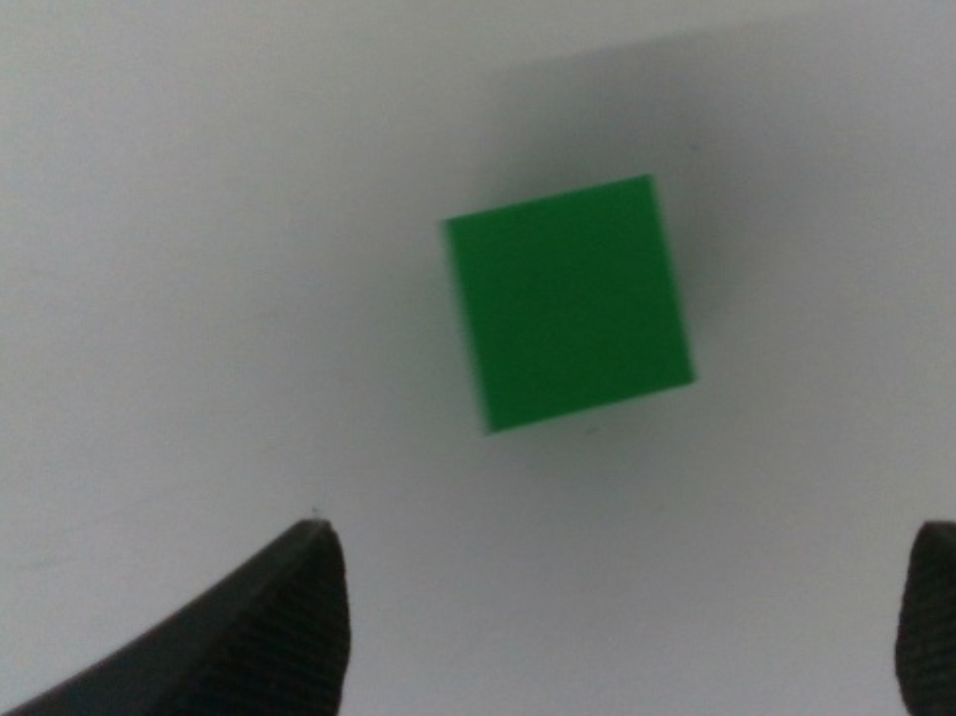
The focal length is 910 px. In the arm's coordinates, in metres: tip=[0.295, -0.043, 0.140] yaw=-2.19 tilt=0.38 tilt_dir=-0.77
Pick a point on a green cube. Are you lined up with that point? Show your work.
Green cube: pixel (570, 300)
Spot straight below the gripper: (569, 475)
Gap right in the image ≈ -0.003 m
Gap up in the image ≈ 0.046 m
Image right, in the arm's axes = (cos(yaw), sin(yaw)) = (cos(-2.19), sin(-2.19)) = (-0.580, -0.814)
Image up, in the arm's axes = (-sin(yaw), cos(yaw)) = (0.814, -0.580)
Move = gap right × image right + gap up × image up = -0.003 × (-0.580, -0.814) + 0.046 × (0.814, -0.580) = (0.039, -0.024) m
Target = tip + move = (0.295, -0.043) + (0.039, -0.024) = (0.334, -0.067) m
Distance to move = √(0.039² + (-0.024)²) = 0.046 m
Lined up (within 0.02 m)? 0.046 ≥ 0.02, so no
